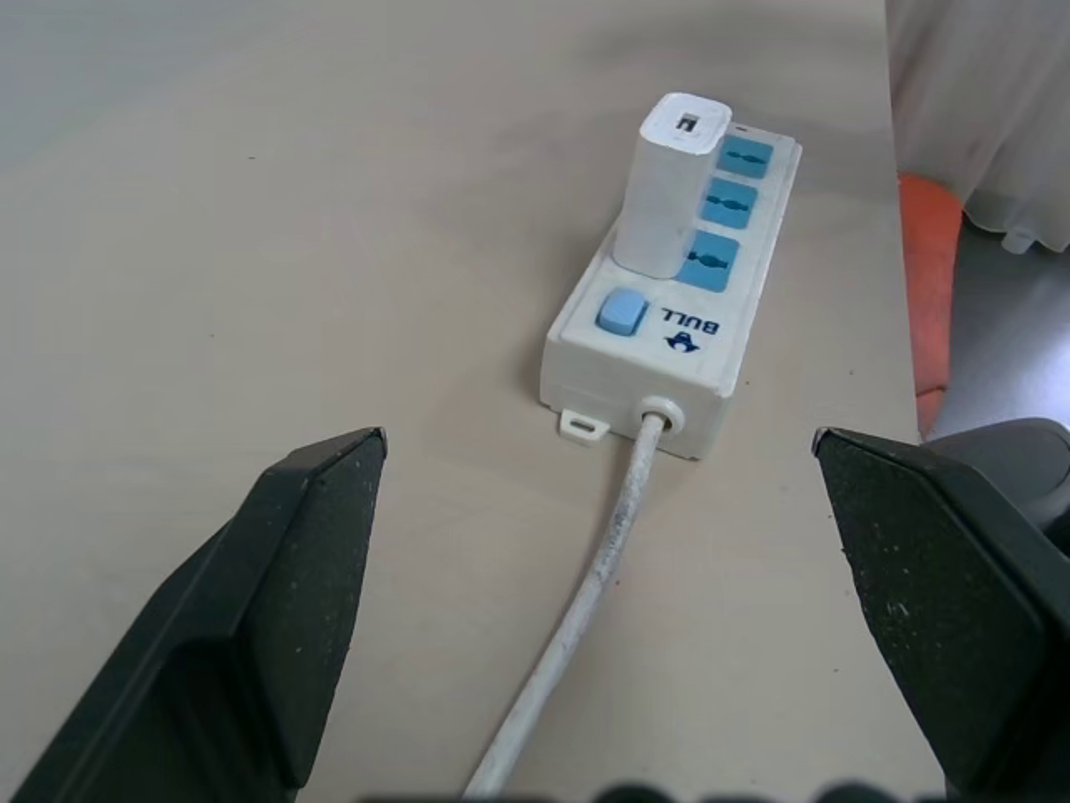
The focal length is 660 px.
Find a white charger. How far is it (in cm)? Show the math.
Pixel: (671, 183)
Opposite edges: (638, 271), (694, 96)
Span in pixels = sqrt((694 - 638)**2 + (271 - 96)**2) = 184 px
Physical span ~ 5.3 cm
Depth = focal length * physical span / span in pixels = 660 * 5.3 / 184 = 19.0 cm
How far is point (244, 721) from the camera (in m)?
0.063
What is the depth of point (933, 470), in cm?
7.6
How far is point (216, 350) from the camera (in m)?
0.223
